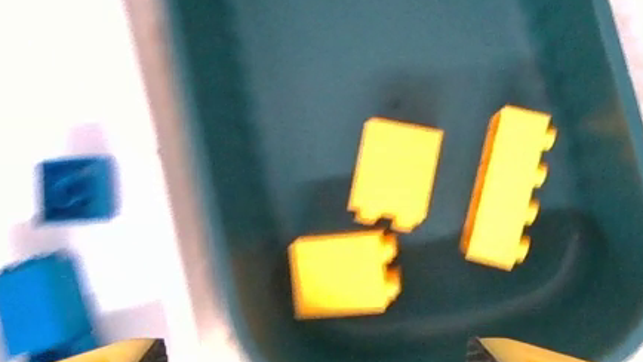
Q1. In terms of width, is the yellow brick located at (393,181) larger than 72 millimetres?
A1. Nope.

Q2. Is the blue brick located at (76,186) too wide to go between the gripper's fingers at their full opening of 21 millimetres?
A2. Yep.

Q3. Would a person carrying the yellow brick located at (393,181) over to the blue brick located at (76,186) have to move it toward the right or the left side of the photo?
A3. left

